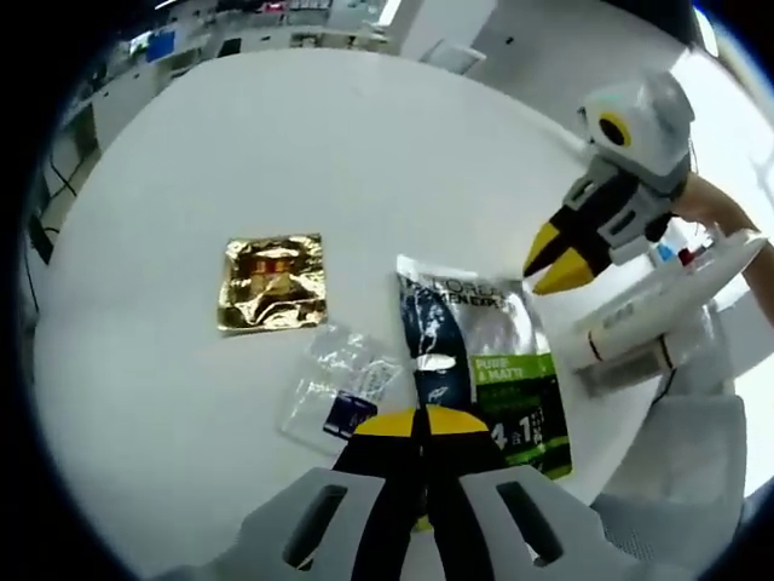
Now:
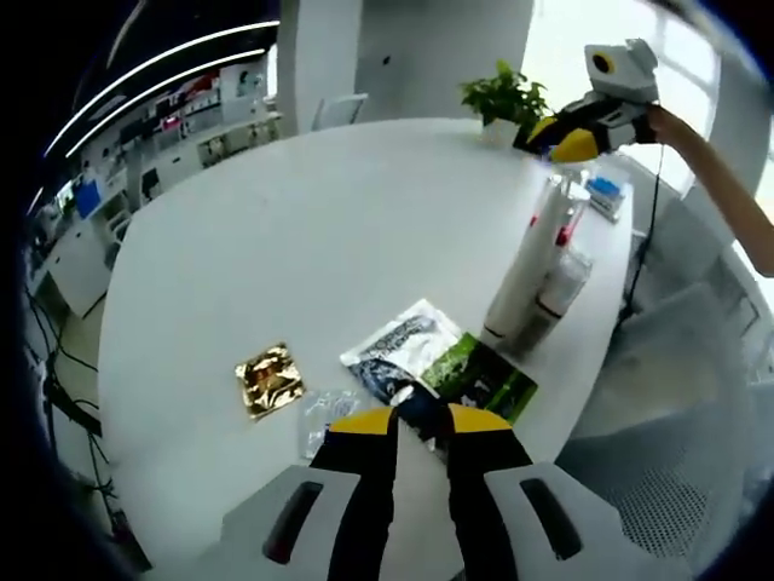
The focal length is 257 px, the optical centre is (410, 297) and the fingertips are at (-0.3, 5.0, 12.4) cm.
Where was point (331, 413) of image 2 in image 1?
[355, 378]
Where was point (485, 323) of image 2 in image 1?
[592, 334]
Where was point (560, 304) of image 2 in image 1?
[678, 354]
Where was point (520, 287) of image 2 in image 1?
[665, 316]
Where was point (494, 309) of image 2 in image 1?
[616, 322]
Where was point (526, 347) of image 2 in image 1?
[609, 383]
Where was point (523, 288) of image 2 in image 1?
[665, 318]
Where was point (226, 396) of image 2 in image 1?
[206, 284]
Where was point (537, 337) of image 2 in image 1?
[633, 377]
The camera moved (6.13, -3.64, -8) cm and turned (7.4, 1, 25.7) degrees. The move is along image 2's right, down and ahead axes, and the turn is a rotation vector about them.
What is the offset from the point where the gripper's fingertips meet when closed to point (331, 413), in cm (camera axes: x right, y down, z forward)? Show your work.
Same point in image 1: (355, 378)
Lens distortion: too large to triangulate
Depth ≈ 19.8 cm
Right of the camera ≈ -6.9 cm
Down from the camera ≈ 10.0 cm
From the fingertips = (right, down, depth) − fingertips = (-6.9, 10.0, 19.8) − (-0.3, 5.0, 12.4) = (-6.6, 5.0, 7.4) cm
Would the fingertips close on that exact spot? no
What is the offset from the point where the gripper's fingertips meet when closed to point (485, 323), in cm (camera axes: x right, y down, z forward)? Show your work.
Same point in image 1: (592, 334)
Lens distortion: too large to triangulate
Depth ≈ 23.3 cm
Right of the camera ≈ 7.0 cm
Down from the camera ≈ 2.4 cm
From the fingertips = (right, down, depth) − fingertips = (7.0, 2.4, 23.3) − (-0.3, 5.0, 12.4) = (7.3, -2.6, 10.9) cm
Would the fingertips close on that exact spot? no
